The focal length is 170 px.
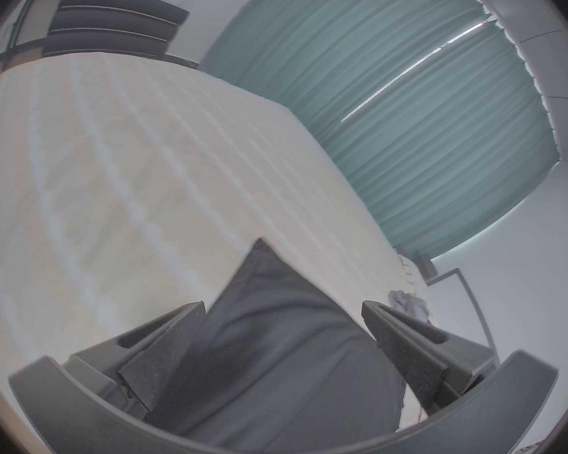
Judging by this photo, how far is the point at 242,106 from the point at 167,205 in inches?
19.03

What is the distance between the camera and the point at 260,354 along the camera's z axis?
0.509ft

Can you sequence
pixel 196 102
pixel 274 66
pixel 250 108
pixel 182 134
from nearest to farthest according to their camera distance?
pixel 182 134, pixel 196 102, pixel 250 108, pixel 274 66

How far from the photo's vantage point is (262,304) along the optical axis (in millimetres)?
190

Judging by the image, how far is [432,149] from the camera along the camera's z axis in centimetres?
107.6

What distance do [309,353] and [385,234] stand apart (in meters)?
1.73

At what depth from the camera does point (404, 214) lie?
1428mm

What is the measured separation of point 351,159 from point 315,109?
53.2 cm

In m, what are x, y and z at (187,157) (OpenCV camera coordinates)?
(-0.140, -0.100, 0.217)

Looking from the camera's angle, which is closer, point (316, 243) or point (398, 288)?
point (316, 243)

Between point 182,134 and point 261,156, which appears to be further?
point 261,156

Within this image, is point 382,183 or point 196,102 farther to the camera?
point 382,183

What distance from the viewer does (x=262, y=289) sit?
202 millimetres

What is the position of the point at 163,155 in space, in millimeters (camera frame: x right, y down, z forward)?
(-161, -94, 188)

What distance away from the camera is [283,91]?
1288 millimetres

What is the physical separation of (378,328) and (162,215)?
0.21 metres

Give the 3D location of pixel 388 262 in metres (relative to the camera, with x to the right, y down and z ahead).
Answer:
(0.571, 0.197, 0.843)

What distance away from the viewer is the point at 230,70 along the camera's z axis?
1317 mm

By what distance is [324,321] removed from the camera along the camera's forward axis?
9.80 inches

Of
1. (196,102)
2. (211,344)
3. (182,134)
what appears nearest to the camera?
(211,344)

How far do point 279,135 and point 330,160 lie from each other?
2.110 ft

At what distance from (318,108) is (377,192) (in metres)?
0.92

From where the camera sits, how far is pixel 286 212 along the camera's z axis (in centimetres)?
33.7
